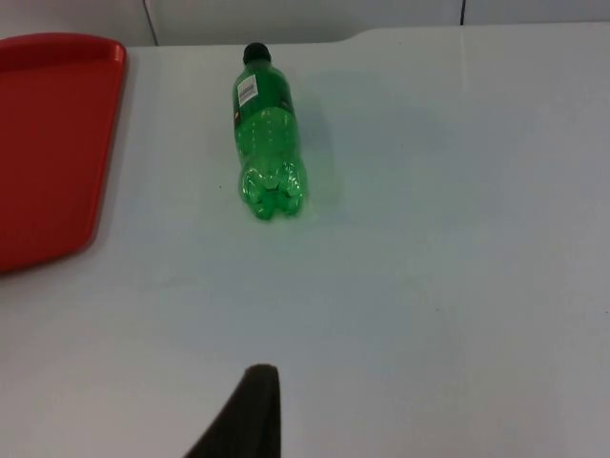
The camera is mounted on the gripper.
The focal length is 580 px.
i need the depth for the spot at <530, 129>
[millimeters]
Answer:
The depth is 588 millimeters.
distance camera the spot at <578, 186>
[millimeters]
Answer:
Roughly 531 millimeters from the viewpoint.
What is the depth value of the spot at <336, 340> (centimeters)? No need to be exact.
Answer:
45 centimeters, roughly.
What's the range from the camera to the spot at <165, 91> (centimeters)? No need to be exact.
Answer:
I'd say 69 centimeters.
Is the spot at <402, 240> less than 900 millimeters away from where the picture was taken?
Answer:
Yes
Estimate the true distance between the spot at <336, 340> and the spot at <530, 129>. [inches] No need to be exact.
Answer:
Just about 12 inches.
